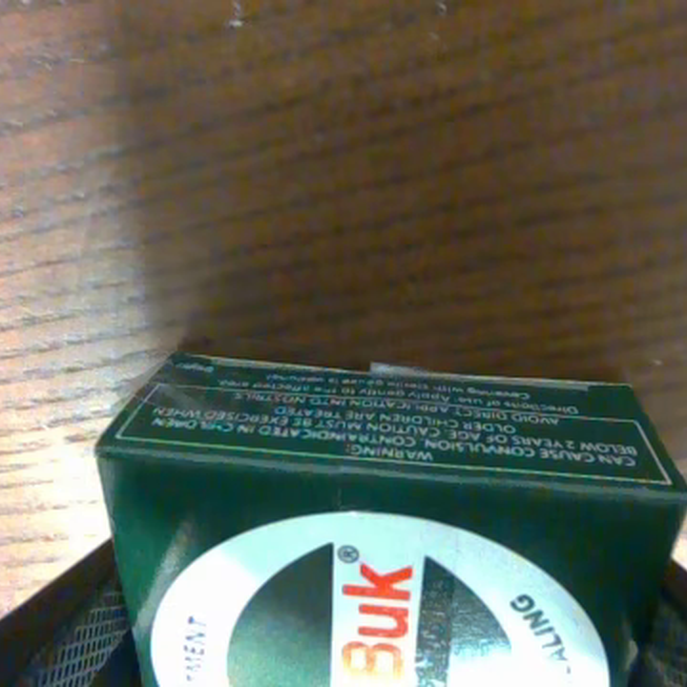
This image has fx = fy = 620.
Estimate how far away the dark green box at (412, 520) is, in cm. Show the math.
True span ≈ 6.1 cm
Endpoints: (111, 520), (682, 520)
Span in pixels = 682 - 111 = 571 px
Distance from the camera = focal length × true span / span in pixels = 620 × 6.1 / 571 = 6.6 cm
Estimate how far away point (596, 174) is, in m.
0.072
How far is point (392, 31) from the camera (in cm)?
6.6
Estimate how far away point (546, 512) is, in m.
0.064
